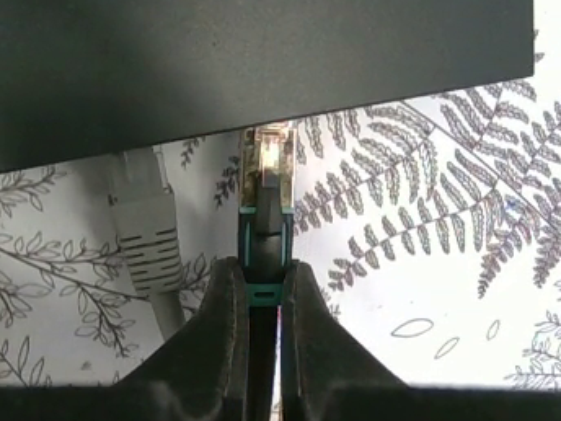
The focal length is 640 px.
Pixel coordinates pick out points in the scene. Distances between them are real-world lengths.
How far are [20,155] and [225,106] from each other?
38mm

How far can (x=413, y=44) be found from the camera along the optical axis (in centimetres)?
12.7

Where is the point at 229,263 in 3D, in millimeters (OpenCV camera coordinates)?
(-11, 11, 139)

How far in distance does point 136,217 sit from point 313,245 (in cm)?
4.8

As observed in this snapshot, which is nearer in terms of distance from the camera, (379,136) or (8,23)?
(8,23)

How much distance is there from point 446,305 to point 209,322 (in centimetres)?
9.5

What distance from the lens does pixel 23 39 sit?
105 mm

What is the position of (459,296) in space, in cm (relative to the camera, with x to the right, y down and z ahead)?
(5.0, 2.4, 17.9)

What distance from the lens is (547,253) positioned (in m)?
0.184

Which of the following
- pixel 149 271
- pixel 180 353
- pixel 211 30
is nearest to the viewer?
pixel 180 353

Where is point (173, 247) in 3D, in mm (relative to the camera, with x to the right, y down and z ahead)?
(-23, 8, 139)

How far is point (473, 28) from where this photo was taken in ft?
0.425

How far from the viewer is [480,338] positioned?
0.186 m

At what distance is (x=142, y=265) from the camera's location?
5.48 inches

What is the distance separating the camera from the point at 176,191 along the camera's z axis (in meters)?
0.148

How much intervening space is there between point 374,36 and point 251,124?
0.029 metres

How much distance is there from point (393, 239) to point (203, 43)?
7.9 cm

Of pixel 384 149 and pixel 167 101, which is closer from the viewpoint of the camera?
pixel 167 101

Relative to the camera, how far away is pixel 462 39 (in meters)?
0.129

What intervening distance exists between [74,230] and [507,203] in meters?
0.113

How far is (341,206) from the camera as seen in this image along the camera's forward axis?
0.530 ft

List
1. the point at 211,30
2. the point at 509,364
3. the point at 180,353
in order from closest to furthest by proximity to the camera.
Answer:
1. the point at 180,353
2. the point at 211,30
3. the point at 509,364

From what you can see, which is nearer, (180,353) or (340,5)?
(180,353)
